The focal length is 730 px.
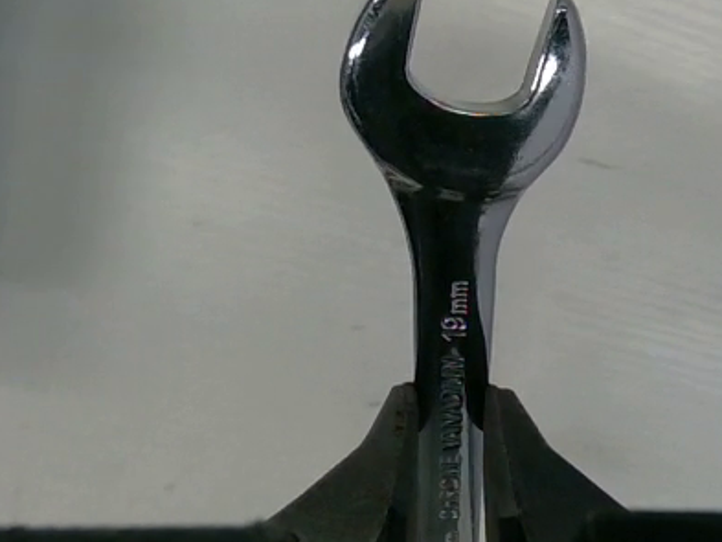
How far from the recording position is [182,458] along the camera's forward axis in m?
0.274

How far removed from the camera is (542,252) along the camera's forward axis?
0.225 m

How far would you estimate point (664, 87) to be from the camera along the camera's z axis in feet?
0.668

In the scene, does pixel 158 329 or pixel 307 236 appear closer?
pixel 307 236

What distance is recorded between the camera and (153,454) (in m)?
0.276

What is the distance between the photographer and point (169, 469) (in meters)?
0.277

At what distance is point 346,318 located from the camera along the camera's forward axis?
0.245 m

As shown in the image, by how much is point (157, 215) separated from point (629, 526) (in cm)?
22.9

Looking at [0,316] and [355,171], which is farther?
[0,316]

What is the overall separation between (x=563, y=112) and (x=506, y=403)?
52 millimetres

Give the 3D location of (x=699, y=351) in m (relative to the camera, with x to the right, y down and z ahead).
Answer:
(0.111, 0.027, 0.225)

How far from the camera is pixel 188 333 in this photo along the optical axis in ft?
0.846

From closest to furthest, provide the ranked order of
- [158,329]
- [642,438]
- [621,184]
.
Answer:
[621,184], [642,438], [158,329]

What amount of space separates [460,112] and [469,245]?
0.074ft

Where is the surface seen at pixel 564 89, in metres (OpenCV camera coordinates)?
(0.035, -0.031, 0.120)

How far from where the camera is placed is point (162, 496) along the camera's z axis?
0.281 m

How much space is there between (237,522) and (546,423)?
12.3 centimetres

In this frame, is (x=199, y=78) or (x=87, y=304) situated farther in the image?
(x=87, y=304)

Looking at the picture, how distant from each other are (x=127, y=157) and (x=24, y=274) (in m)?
0.059

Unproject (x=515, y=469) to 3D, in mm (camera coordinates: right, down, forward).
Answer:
(21, 27, 94)

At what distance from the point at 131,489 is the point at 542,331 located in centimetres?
16.6

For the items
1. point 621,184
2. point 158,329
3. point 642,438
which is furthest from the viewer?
point 158,329

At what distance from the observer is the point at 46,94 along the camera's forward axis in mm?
241
